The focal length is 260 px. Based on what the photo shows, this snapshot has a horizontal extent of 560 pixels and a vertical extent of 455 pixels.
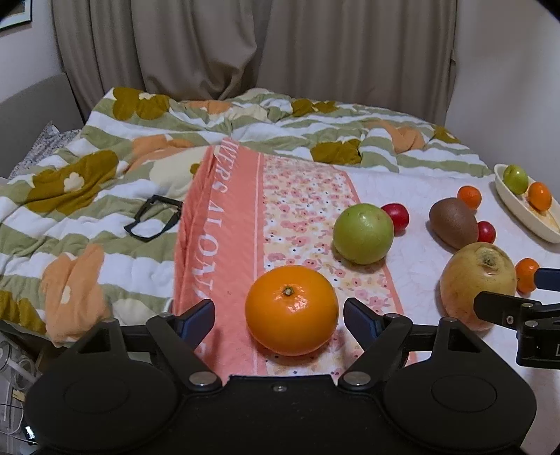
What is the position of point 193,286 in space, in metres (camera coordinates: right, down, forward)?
(-0.064, 0.031, 0.186)

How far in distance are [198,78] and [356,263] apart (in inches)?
49.95

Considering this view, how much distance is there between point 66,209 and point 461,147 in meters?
1.47

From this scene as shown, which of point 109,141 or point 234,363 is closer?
point 234,363

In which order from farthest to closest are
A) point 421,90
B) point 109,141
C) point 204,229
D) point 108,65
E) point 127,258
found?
point 421,90
point 108,65
point 109,141
point 127,258
point 204,229

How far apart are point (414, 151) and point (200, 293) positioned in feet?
3.06

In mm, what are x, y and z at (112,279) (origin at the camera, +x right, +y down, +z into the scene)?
(-322, 68, 425)

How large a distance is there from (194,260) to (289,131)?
780 millimetres

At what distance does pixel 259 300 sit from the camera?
5.85 inches

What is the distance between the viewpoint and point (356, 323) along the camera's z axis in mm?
122

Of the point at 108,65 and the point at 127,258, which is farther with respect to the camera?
the point at 108,65

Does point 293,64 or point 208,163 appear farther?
point 293,64

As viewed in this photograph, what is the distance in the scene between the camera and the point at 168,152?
67.4cm

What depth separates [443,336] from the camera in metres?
0.08

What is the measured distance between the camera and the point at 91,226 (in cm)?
52.2

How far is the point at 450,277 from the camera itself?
17.3 cm

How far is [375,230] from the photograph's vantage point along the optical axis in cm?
19.9

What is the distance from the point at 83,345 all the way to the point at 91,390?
1.33 inches

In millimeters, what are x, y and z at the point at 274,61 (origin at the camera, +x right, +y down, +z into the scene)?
(-25, -933, 1093)

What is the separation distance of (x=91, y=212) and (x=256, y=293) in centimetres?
63.6

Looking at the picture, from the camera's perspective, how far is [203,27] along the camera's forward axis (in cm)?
84.2

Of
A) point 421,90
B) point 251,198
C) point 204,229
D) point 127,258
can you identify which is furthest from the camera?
point 421,90

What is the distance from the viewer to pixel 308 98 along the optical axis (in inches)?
50.49
